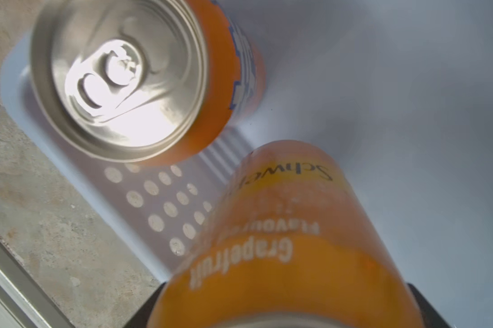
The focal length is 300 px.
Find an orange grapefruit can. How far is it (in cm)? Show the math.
Position in the image: (148, 70)
Edge pixels: (54, 126), (213, 1)
Apparent size = sqrt((213 - 54)**2 + (126 - 1)**2) = 202 px
Real size ~ 6.2 cm
Depth = focal length * real size / apparent size = 300 * 6.2 / 202 = 9.2 cm
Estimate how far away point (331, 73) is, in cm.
19.7
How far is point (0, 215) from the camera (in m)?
0.229
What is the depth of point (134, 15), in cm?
8.9
